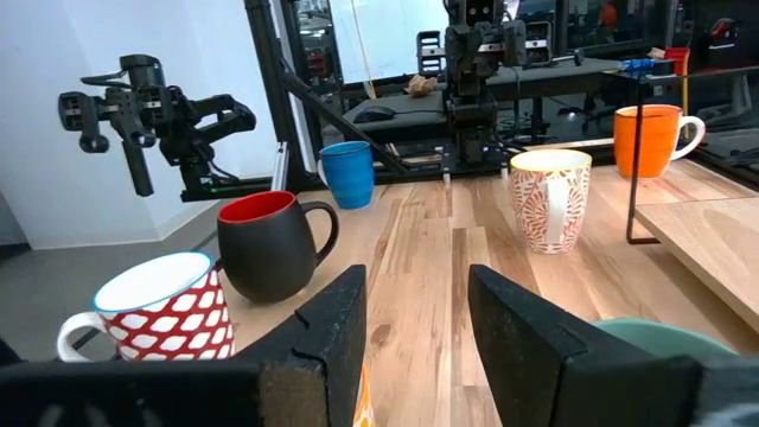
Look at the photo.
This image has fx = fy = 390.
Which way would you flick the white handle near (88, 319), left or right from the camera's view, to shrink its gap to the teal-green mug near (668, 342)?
Right.
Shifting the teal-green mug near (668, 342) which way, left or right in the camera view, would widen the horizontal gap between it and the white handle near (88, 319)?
Right.
